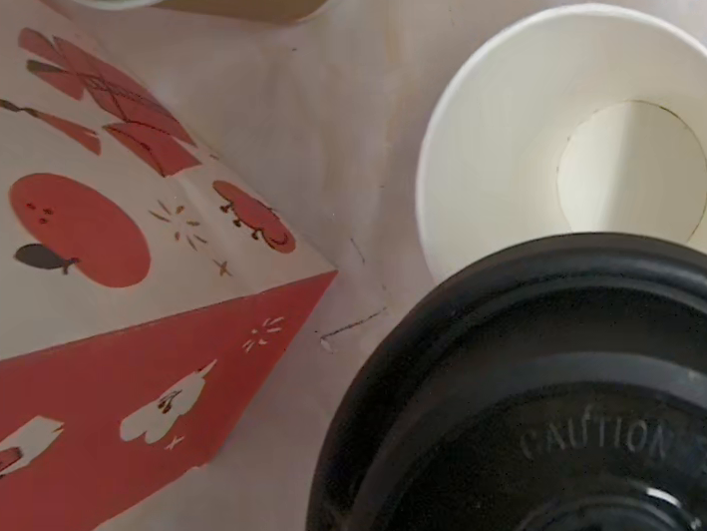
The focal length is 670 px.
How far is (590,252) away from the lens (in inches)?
3.67

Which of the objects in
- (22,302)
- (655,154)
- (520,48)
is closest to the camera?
(520,48)

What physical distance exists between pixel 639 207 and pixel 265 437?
0.644ft

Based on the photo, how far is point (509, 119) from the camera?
7.72 inches

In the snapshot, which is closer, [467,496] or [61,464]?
[467,496]

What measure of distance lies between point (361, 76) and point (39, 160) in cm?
12.0

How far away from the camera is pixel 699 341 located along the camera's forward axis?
8.2 centimetres

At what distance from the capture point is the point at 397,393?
10.6cm

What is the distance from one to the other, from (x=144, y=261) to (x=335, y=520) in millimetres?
143

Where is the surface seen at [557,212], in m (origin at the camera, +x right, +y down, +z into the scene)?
(0.081, -0.020, 0.261)

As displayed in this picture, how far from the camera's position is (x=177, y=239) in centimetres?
25.3

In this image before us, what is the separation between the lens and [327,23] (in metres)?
0.302

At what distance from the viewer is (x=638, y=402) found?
0.079m

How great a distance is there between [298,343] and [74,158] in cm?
12.1

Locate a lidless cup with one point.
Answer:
(509, 136)

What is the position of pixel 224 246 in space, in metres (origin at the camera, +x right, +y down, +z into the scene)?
(-0.041, -0.008, 0.272)

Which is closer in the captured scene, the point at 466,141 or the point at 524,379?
the point at 524,379

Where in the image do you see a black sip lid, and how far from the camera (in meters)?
[590,405], 0.081 meters

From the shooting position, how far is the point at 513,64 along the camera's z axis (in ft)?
0.553
